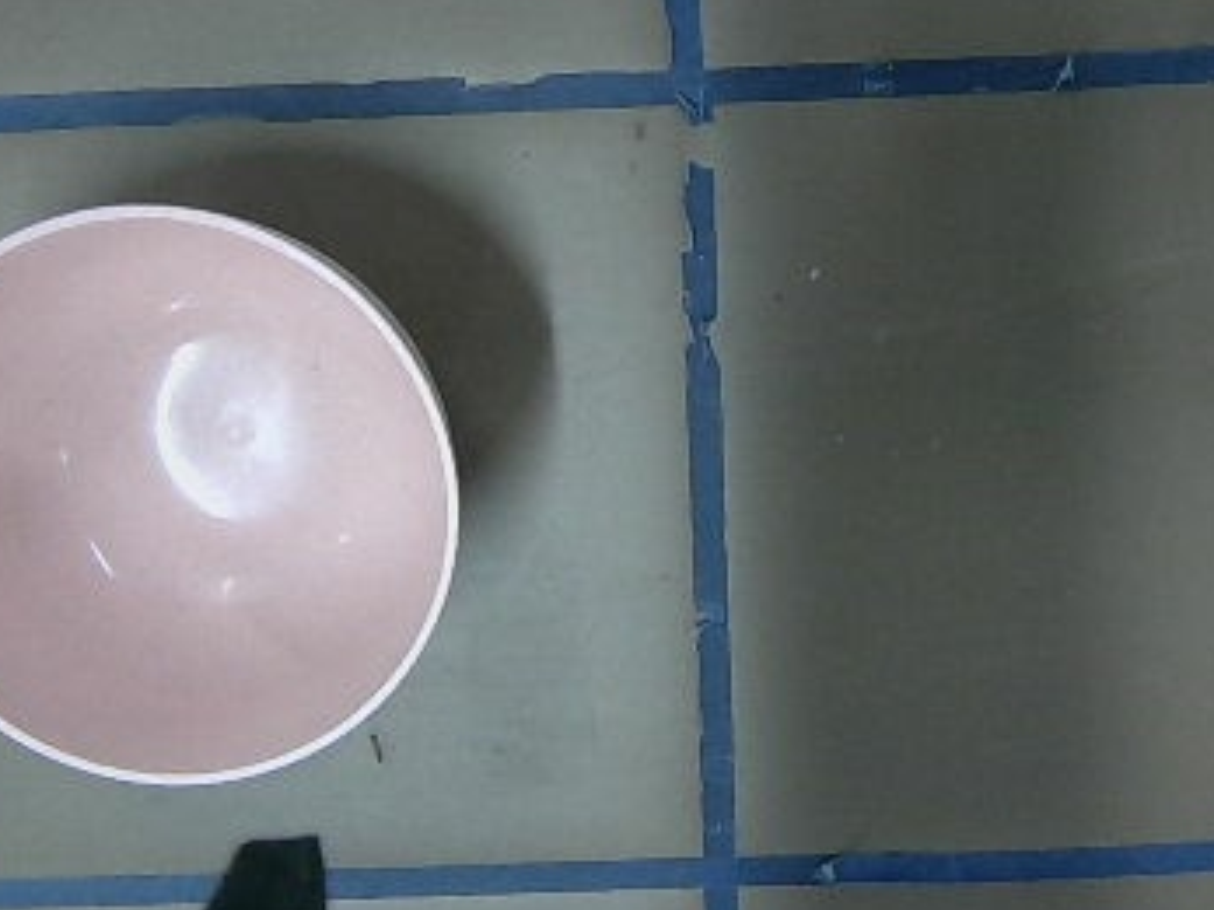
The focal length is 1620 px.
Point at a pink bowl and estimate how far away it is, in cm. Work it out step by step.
Position in the image: (159, 477)
Opposite edges: (159, 208), (159, 782)
Size in pixels = 782 − 208 = 574 px
True size ≈ 14.7 cm
Depth = focal length × true size / size in pixels = 1620 × 14.7 / 574 = 41.5 cm
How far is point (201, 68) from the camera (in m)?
0.452
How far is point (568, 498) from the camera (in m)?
0.473
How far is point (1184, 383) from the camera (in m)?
0.464
